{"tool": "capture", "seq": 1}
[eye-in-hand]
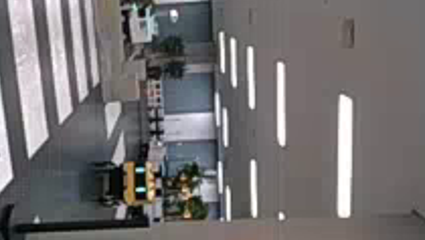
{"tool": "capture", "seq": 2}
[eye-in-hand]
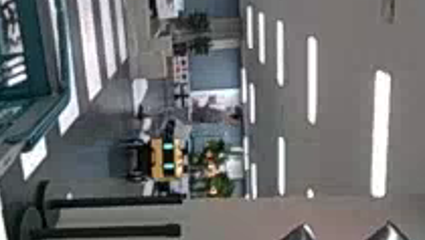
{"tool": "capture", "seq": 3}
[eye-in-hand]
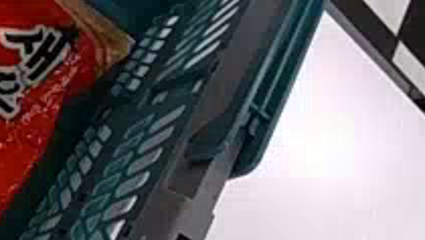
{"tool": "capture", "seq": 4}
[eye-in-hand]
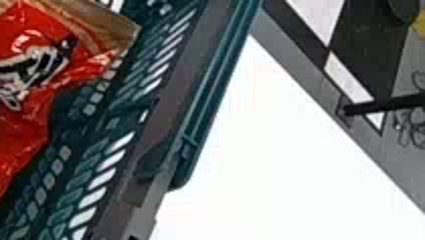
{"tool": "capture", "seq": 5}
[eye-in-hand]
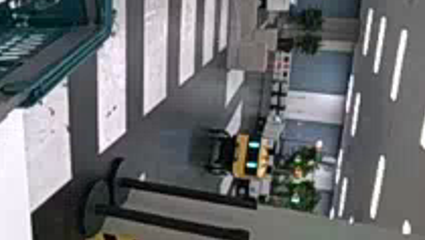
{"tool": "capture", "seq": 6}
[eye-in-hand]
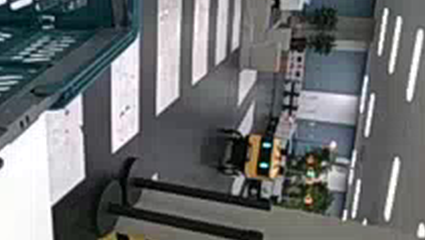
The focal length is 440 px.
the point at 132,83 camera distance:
267 cm
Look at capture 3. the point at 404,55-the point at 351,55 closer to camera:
The point at 351,55
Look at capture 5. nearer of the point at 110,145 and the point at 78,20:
The point at 78,20
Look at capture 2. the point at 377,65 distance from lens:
436 cm
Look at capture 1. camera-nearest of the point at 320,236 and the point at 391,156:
The point at 320,236
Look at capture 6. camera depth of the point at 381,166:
976 cm
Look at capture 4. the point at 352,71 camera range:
195 cm
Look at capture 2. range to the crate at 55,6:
40 cm
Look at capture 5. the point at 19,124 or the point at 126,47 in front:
The point at 19,124
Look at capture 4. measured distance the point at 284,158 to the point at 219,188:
9 cm
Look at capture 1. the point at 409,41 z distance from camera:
318 cm
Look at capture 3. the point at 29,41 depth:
19 cm
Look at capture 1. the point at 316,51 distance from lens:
504 cm
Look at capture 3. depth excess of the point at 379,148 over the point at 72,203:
21 cm
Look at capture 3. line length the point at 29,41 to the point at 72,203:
8 cm
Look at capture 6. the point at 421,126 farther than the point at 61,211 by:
515 cm
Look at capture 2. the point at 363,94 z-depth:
475 cm
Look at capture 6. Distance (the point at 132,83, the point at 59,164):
86 cm
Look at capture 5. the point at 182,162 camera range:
459 cm
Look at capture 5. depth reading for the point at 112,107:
260 cm
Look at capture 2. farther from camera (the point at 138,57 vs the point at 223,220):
The point at 138,57
